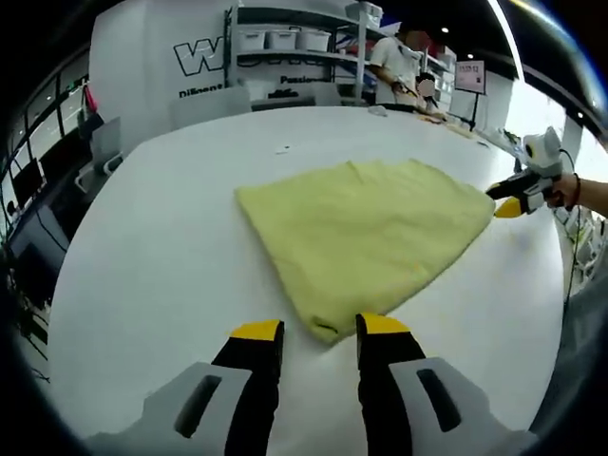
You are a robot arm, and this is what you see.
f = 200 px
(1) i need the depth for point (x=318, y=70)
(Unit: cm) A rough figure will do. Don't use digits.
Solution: Two hundred twenty-six centimetres
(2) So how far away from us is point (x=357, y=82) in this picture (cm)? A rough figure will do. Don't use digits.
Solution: One hundred ninety-seven centimetres
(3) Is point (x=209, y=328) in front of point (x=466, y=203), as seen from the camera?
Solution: Yes
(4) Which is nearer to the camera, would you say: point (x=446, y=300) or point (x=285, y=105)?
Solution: Point (x=446, y=300)
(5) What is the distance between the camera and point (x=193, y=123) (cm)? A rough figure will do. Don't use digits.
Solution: Eighty-one centimetres
